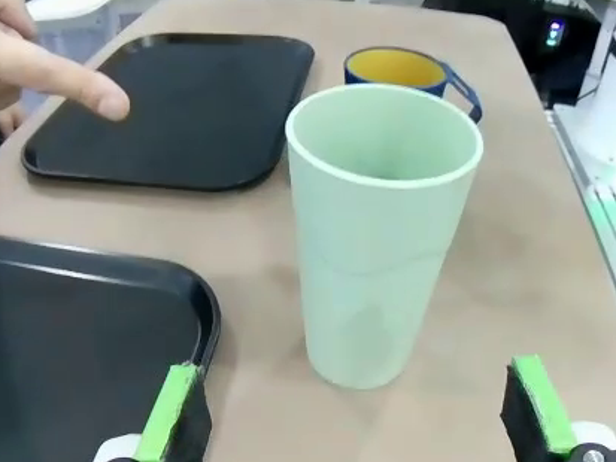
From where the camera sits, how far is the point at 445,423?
0.29 metres

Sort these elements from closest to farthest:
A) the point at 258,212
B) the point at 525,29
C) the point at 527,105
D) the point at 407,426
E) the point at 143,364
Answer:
the point at 407,426 → the point at 143,364 → the point at 258,212 → the point at 527,105 → the point at 525,29

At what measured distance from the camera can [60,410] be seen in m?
0.29

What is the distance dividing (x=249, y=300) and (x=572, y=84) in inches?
105.39

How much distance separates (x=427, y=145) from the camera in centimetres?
26.8

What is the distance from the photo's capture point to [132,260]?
37.4cm

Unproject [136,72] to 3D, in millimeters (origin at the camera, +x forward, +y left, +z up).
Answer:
(640, 219, 199)

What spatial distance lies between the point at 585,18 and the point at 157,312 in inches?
110.88

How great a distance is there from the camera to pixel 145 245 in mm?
407

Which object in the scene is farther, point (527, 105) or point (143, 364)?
point (527, 105)

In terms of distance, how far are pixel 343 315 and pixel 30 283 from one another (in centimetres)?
24.9

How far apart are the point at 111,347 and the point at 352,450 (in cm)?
16.5

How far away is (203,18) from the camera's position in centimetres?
80.3

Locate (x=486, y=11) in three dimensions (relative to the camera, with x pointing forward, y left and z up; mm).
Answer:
(1727, -622, 782)

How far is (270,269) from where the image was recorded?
1.281 feet

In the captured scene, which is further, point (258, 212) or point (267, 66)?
point (267, 66)

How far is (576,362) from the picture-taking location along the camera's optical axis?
0.33 metres
